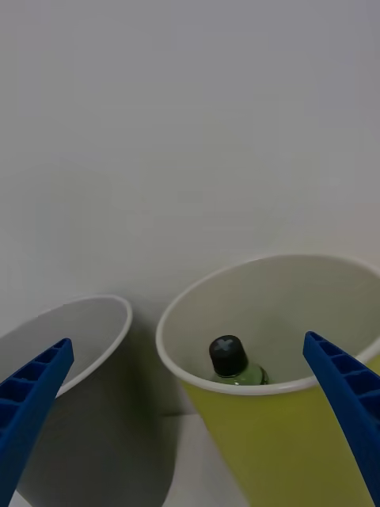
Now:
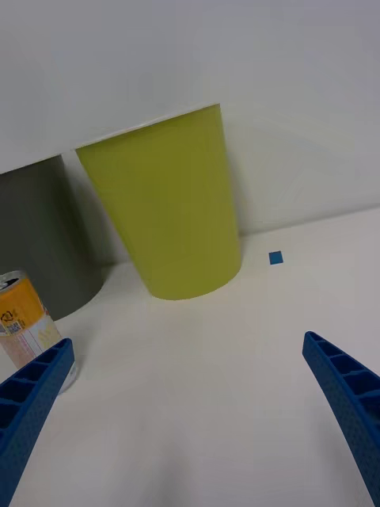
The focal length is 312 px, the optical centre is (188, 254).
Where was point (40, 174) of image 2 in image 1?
[113, 371]
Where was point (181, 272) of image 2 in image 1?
out of view
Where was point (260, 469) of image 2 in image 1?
out of view
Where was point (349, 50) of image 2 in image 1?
out of view
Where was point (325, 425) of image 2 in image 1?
out of view
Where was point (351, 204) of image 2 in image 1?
out of view
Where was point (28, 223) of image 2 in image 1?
[94, 442]
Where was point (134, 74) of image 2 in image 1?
[232, 206]
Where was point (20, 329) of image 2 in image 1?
out of view
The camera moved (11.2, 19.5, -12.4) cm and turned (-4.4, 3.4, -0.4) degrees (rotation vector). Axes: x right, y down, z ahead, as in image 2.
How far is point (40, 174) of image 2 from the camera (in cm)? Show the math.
In image 1: (113, 371)
Lens distortion: small
Corrected for the turn = (113, 371) rotated by (4.4, -3.4, 0.4) degrees = (95, 345)
Parallax in y = 345 − 174 = 171 px
Pixels from centre = 345 − 254 = 91 px
Depth = (focal length × move down − pixels from centre × move ahead) ÷ parallax = (312 × 19.5 − 91 × (-12.4)) ÷ 171 = (6084 − (-1128.4)) ÷ 171 = 7212.4 ÷ 171 = 42.2 cm
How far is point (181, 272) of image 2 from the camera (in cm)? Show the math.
In image 1: out of view, so can't triangulate
Depth by eye ≈ 41.5 cm
